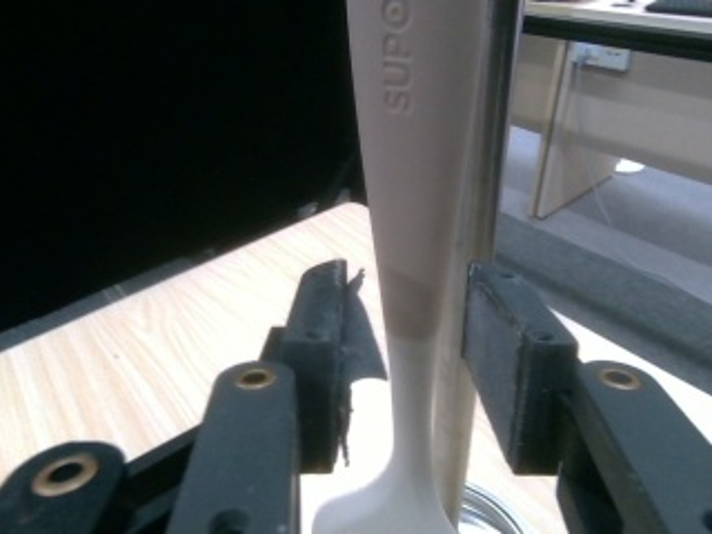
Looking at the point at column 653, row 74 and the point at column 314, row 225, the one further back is the point at column 653, row 74.
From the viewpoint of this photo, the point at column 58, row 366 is 0.51 metres away.
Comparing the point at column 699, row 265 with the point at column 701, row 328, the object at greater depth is the point at column 699, row 265.
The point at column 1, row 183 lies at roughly 0.66 metres from the camera.
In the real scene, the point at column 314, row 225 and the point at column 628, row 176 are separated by 2.50 metres, point to point.
